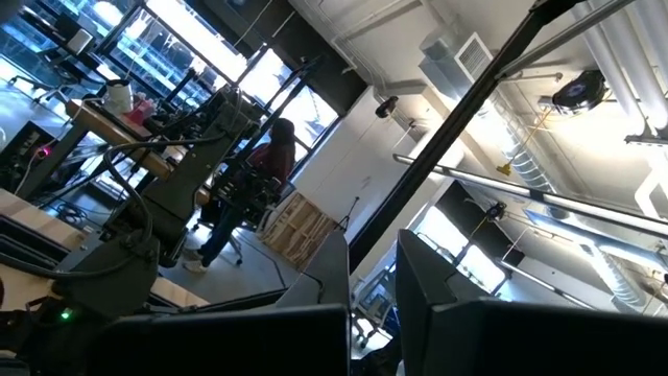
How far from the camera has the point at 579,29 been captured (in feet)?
2.046

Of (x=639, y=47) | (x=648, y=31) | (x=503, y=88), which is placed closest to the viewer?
(x=648, y=31)

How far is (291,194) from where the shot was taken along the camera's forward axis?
4.778m

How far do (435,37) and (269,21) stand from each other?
7.878 feet

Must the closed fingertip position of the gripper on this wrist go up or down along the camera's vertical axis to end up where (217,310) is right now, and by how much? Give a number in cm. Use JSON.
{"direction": "down", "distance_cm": 20.6}

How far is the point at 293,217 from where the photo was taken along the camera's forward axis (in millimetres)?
4829

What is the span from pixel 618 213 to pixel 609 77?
900 mm

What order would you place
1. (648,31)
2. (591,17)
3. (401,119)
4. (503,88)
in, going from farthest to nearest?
(401,119), (503,88), (648,31), (591,17)

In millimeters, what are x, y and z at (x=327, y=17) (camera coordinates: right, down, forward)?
(-110, -2135, 4131)

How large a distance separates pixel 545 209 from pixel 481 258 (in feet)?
5.319

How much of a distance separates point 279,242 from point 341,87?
2341 mm

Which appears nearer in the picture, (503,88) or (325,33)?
(503,88)

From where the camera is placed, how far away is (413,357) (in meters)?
0.062

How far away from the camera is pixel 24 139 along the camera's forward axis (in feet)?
6.457

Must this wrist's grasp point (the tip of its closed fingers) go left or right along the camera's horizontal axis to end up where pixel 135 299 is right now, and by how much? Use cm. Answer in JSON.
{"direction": "left", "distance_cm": 18.9}

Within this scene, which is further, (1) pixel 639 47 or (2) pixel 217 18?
(2) pixel 217 18

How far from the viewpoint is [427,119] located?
434.3 centimetres

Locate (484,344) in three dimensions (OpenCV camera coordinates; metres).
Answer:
(0.017, 0.017, 0.038)

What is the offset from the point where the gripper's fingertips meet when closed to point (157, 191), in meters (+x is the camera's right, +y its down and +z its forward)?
(-0.218, -0.019, 0.282)

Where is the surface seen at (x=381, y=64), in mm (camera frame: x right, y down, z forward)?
(565, -1583, 4208)

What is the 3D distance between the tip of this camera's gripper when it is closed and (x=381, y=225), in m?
0.603

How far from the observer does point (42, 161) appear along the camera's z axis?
168.0 centimetres

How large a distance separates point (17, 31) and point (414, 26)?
3858 millimetres

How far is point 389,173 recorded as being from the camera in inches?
195.13

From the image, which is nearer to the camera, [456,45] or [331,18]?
[456,45]

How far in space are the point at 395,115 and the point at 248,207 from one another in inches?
128.71

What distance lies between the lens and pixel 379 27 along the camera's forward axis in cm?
360.5
